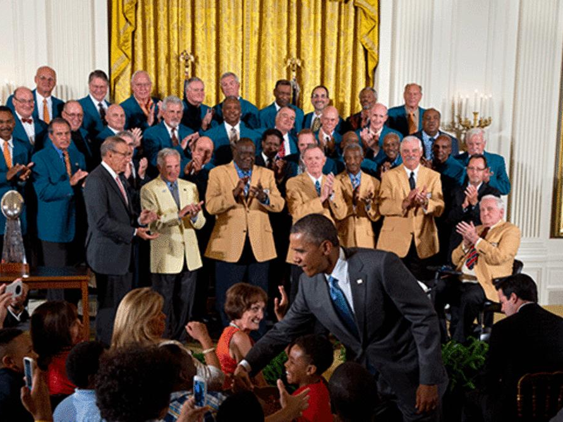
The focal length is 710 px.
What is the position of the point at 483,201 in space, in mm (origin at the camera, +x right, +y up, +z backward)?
(1724, 84, -6126)

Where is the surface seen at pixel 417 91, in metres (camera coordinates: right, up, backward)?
(1.50, 1.32, -7.92)

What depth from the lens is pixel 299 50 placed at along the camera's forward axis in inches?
356

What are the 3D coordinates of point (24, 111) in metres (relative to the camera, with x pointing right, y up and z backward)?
(-2.42, 0.94, -6.71)

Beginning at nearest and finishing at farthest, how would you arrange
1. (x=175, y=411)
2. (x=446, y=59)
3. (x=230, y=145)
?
(x=175, y=411) < (x=230, y=145) < (x=446, y=59)

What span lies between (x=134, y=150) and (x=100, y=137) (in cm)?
35

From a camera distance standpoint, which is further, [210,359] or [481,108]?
[481,108]

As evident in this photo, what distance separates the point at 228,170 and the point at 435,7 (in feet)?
12.3

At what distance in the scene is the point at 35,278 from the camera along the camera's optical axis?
5202mm

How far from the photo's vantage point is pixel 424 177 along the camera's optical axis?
6.91 meters

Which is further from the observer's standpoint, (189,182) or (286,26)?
(286,26)

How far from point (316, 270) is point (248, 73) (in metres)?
5.95

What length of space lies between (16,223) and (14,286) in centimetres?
144

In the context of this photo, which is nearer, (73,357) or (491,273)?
(73,357)

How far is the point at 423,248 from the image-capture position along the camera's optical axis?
6.93 m

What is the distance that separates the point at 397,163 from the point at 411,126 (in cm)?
73

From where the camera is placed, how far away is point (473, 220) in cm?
699

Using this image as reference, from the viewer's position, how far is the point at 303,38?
8995mm

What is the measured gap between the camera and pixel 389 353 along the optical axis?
353 cm

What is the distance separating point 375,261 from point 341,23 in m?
6.22

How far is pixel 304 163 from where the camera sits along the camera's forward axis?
6.66 m

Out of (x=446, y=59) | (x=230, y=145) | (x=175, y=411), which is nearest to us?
(x=175, y=411)

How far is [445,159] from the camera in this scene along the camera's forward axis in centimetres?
742
